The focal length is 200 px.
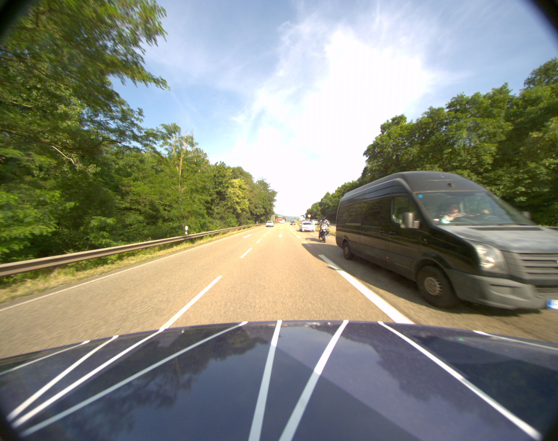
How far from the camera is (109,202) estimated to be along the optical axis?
497 inches

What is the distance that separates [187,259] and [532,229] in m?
10.8

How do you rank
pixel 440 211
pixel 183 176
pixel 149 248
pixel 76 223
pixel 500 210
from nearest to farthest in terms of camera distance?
pixel 500 210
pixel 440 211
pixel 149 248
pixel 76 223
pixel 183 176

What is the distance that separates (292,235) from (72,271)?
696 inches

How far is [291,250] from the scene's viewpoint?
36.6 feet

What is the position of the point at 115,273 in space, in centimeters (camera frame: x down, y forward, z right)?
(180, 698, -588)

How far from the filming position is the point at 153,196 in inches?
1083

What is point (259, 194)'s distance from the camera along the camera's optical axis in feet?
208

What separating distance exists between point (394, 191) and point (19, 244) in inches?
512

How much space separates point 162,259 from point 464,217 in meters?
11.5

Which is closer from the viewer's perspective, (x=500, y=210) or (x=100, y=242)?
(x=500, y=210)

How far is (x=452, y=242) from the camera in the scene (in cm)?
307

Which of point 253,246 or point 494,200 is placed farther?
point 253,246

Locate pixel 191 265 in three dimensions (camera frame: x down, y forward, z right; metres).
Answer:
(1.73, 7.93, -3.58)

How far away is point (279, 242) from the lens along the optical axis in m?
15.6

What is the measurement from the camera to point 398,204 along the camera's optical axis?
4573 mm

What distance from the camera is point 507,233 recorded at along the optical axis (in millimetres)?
3258

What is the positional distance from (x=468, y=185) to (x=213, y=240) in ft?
54.7

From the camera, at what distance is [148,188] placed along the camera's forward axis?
87.9 feet

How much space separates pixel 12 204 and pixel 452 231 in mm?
12118

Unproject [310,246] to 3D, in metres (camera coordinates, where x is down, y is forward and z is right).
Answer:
(1.51, 12.35, 1.95)

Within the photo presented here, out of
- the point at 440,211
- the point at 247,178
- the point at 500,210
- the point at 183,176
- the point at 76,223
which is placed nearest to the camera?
the point at 500,210

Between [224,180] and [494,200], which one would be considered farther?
[224,180]
